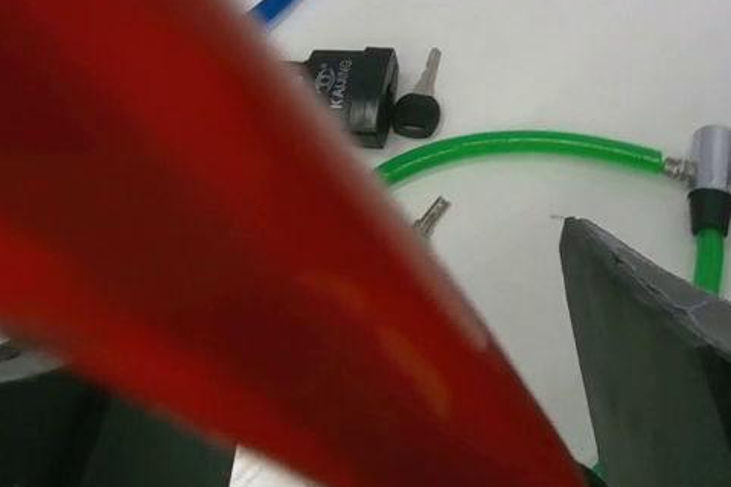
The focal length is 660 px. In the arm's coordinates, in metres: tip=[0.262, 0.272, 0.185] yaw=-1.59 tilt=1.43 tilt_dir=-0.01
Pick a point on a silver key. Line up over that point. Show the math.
Silver key: at (436, 207)
Going straight down, the gripper lands at: (439, 390)
Error right in the image ≈ -0.001 m
Error up in the image ≈ 0.090 m
Image right, in the arm's axes = (cos(yaw), sin(yaw)) = (cos(-1.59), sin(-1.59)) = (-0.019, -1.000)
Image up, in the arm's axes = (-sin(yaw), cos(yaw)) = (1.000, -0.019)
Move = error right × image right + error up × image up = -0.001 × (-0.019, -1.000) + 0.090 × (1.000, -0.019) = (0.090, -0.001) m
New position = tip + move = (0.262, 0.272) + (0.090, -0.001) = (0.352, 0.271) m
Length of the move = √(0.090² + (-0.001)²) = 0.090 m
Lined up to begin with (within 0.02 m)? 0.090 ≥ 0.02, so no
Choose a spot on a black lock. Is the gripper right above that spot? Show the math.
Black lock: at (351, 75)
Going straight down, the gripper lands at: (439, 390)
Error right in the image ≈ -0.045 m
Error up in the image ≈ 0.157 m
Image right, in the arm's axes = (cos(yaw), sin(yaw)) = (cos(-1.59), sin(-1.59)) = (-0.019, -1.000)
Image up, in the arm's axes = (-sin(yaw), cos(yaw)) = (1.000, -0.019)
Move = error right × image right + error up × image up = -0.045 × (-0.019, -1.000) + 0.157 × (1.000, -0.019) = (0.158, 0.042) m
New position = tip + move = (0.262, 0.272) + (0.158, 0.042) = (0.420, 0.314) m
Length of the move = √(0.158² + 0.042²) = 0.163 m
Lined up (within 0.02 m)? 0.163 ≥ 0.02, so no
